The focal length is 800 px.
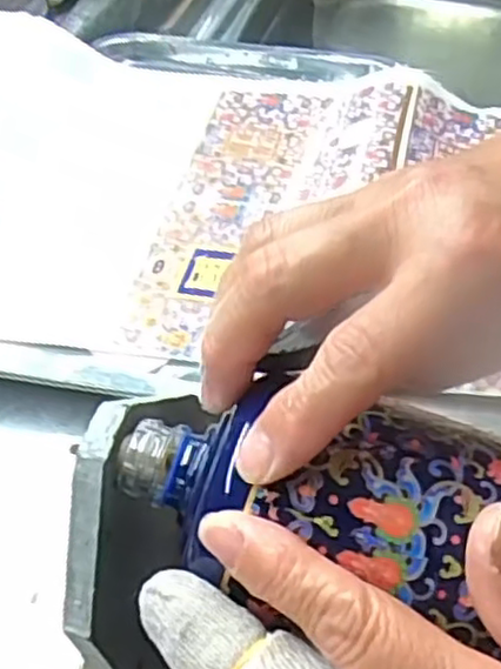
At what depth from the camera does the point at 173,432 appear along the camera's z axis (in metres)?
0.254

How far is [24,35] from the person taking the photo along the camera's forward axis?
0.631m

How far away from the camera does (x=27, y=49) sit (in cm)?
62.7

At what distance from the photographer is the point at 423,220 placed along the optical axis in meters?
0.205

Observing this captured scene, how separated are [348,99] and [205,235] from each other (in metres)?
0.168

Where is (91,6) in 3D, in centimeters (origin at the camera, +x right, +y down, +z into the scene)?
(-12.4, -26.1, 68.1)

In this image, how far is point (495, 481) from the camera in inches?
8.61

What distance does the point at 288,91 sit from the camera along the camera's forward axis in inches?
24.12

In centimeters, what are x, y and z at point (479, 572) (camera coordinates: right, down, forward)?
(5.6, 5.8, 18.5)

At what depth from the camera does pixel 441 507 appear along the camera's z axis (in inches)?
8.34

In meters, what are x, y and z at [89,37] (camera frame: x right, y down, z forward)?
(-0.121, -0.228, 0.656)

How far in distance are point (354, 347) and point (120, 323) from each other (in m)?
0.274

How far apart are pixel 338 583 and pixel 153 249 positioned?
33.2 centimetres

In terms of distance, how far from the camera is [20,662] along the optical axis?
0.285m

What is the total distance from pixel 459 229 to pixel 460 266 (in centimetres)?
1.0

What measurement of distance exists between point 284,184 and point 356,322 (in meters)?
0.345

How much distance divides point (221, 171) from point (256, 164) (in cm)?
2.4

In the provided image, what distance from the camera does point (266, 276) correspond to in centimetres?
21.2
